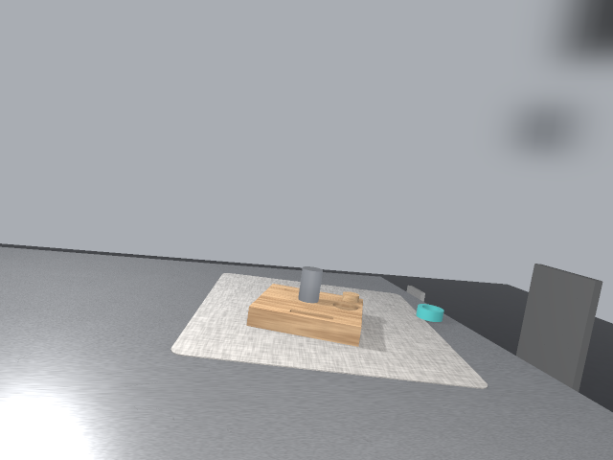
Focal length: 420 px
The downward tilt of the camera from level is 6°.
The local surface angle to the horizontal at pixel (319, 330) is 90°.
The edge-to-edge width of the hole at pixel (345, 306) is 4cm.
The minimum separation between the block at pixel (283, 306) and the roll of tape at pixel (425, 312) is 12cm.
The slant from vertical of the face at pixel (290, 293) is 90°.
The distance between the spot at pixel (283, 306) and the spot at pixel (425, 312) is 29cm.
